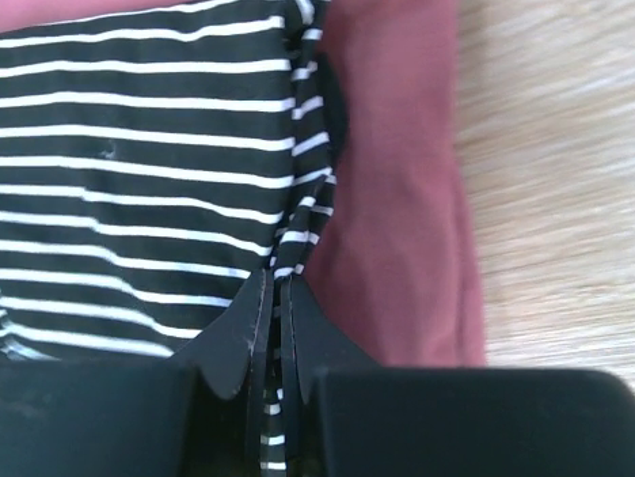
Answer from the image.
The surface at (x=356, y=245) and the surface at (x=80, y=91) are 10.4 centimetres apart.
Along the camera's viewing axis, the surface at (x=308, y=48) is 14.8 centimetres out.
The distance between the lens and the surface at (x=356, y=245) is 17.5 centimetres.
Looking through the camera, the surface at (x=80, y=91) is about 16.9 centimetres away.
Looking through the camera, the surface at (x=592, y=185) is about 16.5 centimetres away.
A straight line from the surface at (x=308, y=48) to the surface at (x=92, y=127) would be 7.7 centimetres long.
The surface at (x=609, y=317) has a depth from the camera of 17.1 centimetres.
From the viewpoint of this photo, the surface at (x=75, y=137) is 17.3 centimetres away.
